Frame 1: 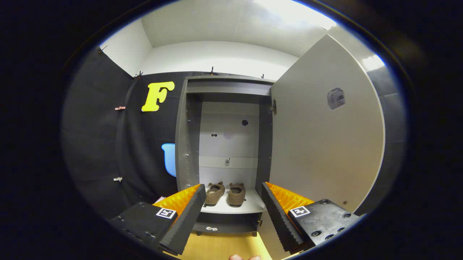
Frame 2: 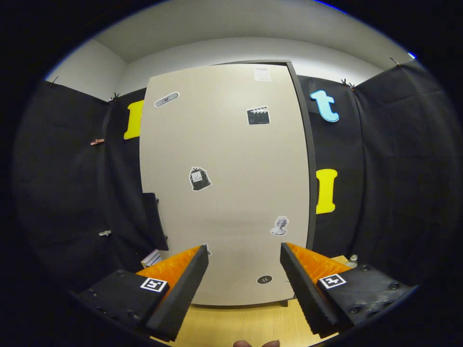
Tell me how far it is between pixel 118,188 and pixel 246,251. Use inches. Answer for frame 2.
Approximately 35.3 inches.
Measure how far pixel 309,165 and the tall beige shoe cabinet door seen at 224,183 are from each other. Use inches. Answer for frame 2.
Roughly 7.4 inches.
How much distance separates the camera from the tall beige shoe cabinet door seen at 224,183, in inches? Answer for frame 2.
13.1 inches from the camera.
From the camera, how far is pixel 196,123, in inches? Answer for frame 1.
It's roughly 22.9 inches from the lens.
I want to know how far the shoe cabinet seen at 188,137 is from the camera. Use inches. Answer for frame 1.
Around 18.9 inches.
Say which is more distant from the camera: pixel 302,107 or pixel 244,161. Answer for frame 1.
Looks like pixel 244,161.
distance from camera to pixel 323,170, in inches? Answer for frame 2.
Its depth is about 34.5 inches.
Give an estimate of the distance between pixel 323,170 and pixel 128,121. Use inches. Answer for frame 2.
Estimated: 52.8 inches.
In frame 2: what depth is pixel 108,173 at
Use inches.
Around 32.4 inches.
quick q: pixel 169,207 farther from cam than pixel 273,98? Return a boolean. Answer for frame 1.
false
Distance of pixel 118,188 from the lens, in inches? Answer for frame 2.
About 31.9 inches.
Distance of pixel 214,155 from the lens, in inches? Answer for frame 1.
25.8 inches from the camera.
